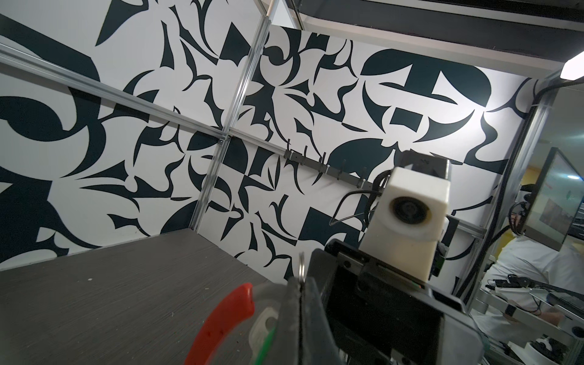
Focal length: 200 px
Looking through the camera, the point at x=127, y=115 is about 573 millimetres away.
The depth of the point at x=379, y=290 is 139 millimetres.
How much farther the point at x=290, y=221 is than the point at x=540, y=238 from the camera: 293 millimetres.
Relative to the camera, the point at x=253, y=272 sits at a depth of 763 millimetres.
